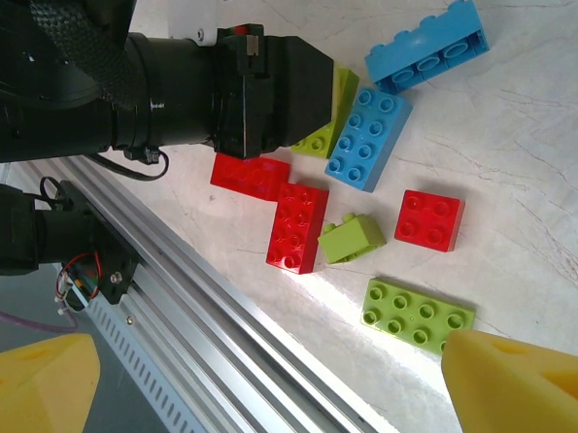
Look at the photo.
How much left-right adjustment before the fingers are lined up with the blue brick at (378, 116)?
[A] left: 2.9 in
[B] right: 2.9 in
B
Before grasping, in my camera's picture, do I need to go up or down to point straight at the blue brick at (378, 116)?
[A] down
[B] up
B
Within 2 in, is the end effector aimed at the blue lego at (449, 39)?
[A] No
[B] Yes
A
Along the gripper's forward direction, how far do the fingertips have left to the blue brick at (378, 116)?
[A] 7.1 in
[B] 12.3 in
A
The gripper needs to line up with the small red lego at (429, 216); what side-to-side move does that take?
[A] left: 3.8 in
[B] right: 3.8 in
B
